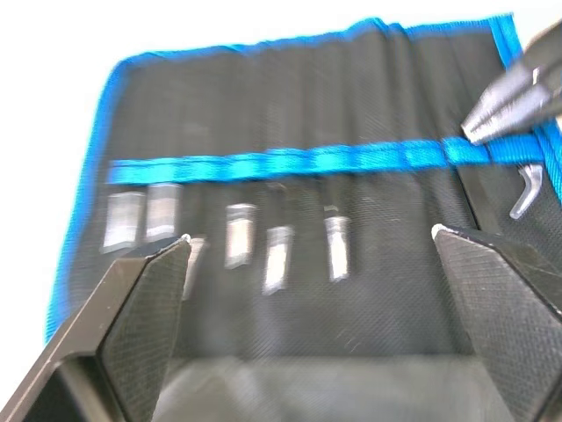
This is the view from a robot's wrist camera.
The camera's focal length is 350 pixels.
5 inches: is pixel column 380, row 72 farther than that from the camera? Answer yes or no.
Yes
10 inches: is the roll at column 299, row 97 farther than that from the camera? Answer yes or no.
No
2 inches: is pixel column 320, row 322 farther than that from the camera? Answer yes or no.
Yes
3 inches: is pixel column 220, row 234 farther than that from the camera? Answer yes or no.
Yes
